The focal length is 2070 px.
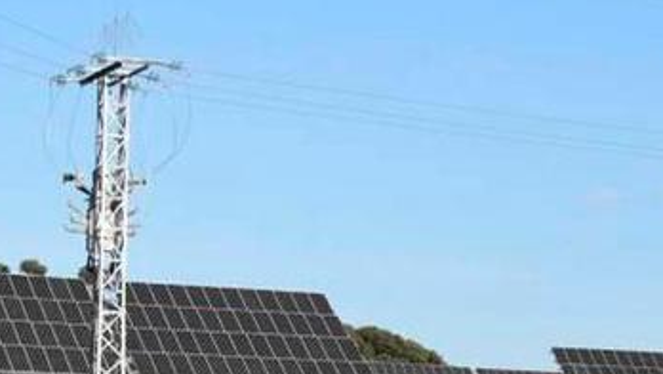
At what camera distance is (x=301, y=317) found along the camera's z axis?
5162cm

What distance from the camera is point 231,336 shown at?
4978 centimetres

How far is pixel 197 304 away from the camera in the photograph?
5096cm

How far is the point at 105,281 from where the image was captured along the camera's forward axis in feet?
119

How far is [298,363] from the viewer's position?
49201 mm

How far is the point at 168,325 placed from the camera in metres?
49.4

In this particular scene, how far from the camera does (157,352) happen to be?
47.9 metres

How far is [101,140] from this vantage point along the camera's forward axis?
3620 cm

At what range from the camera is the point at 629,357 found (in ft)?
209
